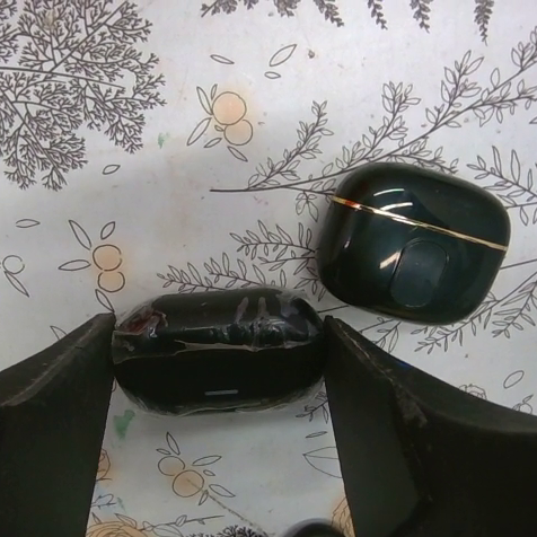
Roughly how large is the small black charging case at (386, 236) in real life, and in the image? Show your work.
Real span ≈ 5.2 cm
Edges: (325, 219), (498, 267)
Apparent span = √((498 − 325)² + (267 − 219)²) = 180 px
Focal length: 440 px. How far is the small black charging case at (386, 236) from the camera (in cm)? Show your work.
Depth = focal length × real span / apparent span = 440 × 5.2 / 180 = 12.7 cm
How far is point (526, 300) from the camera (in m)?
0.15
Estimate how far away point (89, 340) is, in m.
0.12
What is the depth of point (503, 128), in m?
0.14
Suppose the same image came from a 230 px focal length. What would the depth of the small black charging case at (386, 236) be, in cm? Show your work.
Depth = focal length × real span / apparent span = 230 × 5.2 / 180 = 6.6 cm
